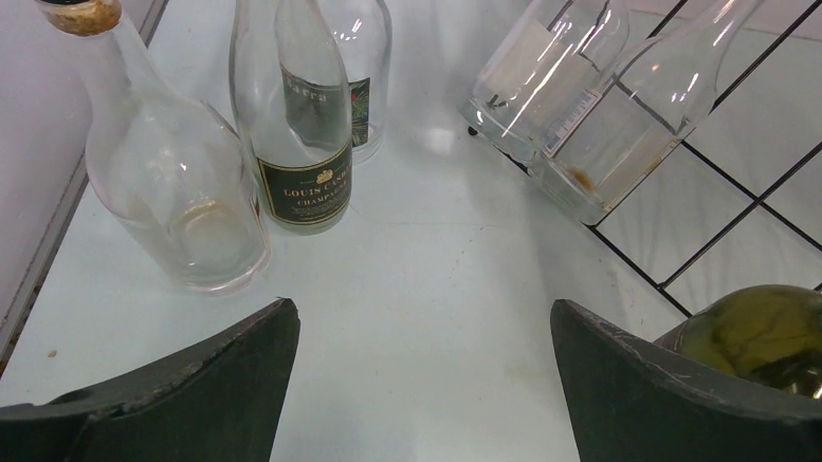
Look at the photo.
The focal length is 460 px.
Please report the left/right offset of the dark green wine bottle located at column 784, row 337 from the gripper. [mm] A rough figure will do. Return JSON. Positive means right.
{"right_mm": 177}
What distance along the pointing axis separates the jaws from the dark green wine bottle located at column 784, row 337 in mm? A rough figure will do. Return JSON.
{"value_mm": 26}
